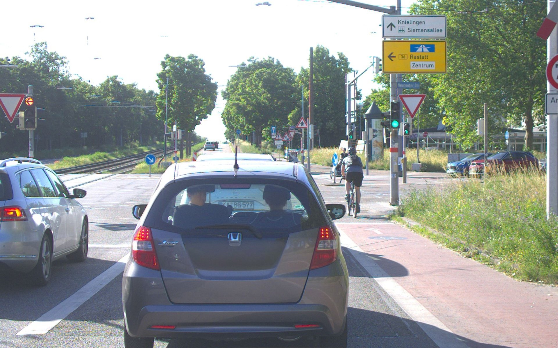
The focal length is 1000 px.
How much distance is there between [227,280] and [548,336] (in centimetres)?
341

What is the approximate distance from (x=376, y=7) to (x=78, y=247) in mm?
18208

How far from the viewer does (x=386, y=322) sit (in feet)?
30.7

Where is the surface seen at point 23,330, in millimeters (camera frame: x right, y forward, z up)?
(-2243, 8804, -1410)

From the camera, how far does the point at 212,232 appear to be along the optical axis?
28.0 feet

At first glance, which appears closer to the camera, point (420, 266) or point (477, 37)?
point (420, 266)

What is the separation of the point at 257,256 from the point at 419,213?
51.5 feet

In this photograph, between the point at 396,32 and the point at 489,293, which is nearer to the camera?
the point at 489,293

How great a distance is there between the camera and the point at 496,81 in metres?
76.8

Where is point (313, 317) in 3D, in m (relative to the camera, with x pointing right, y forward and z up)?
(0.25, 6.88, -1.01)

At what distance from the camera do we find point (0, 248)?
10.8 m

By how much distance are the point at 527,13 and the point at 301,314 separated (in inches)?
2829

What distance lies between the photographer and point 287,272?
6.87m

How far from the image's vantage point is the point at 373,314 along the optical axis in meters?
9.80

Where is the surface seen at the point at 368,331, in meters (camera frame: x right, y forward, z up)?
(0.82, 8.86, -1.43)

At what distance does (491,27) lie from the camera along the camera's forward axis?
2945 inches

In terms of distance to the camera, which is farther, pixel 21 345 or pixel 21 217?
pixel 21 217

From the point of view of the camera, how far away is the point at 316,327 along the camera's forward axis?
6.86 metres

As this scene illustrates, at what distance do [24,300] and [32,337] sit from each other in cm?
242

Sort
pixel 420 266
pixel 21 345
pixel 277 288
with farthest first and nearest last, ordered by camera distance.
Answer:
pixel 420 266 → pixel 21 345 → pixel 277 288

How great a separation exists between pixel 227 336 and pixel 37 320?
129 inches

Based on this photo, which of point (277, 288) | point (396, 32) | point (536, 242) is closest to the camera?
point (277, 288)

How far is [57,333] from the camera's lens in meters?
8.59
